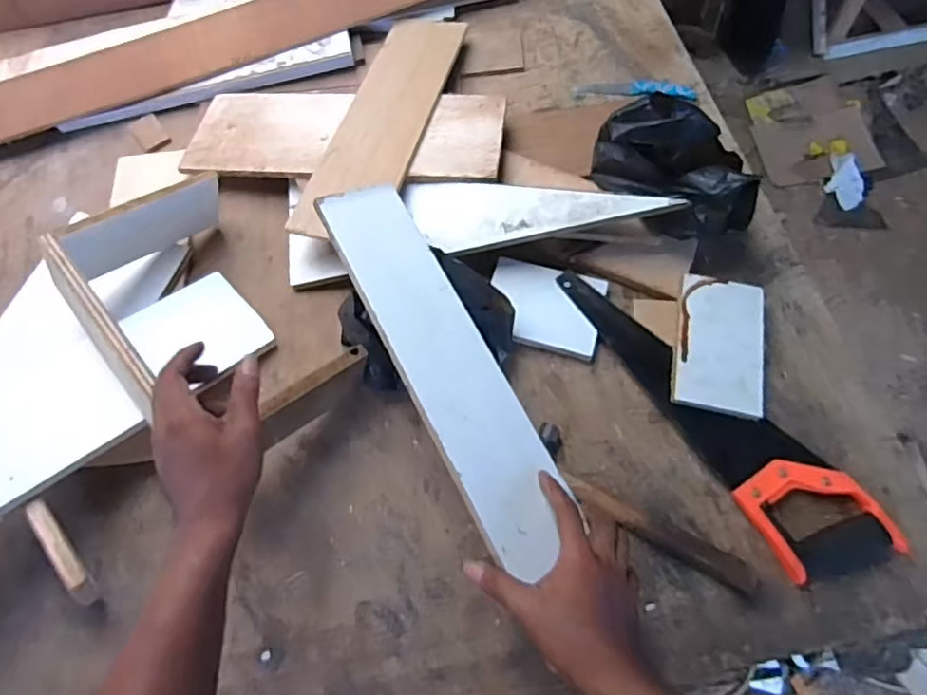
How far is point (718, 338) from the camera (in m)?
0.715
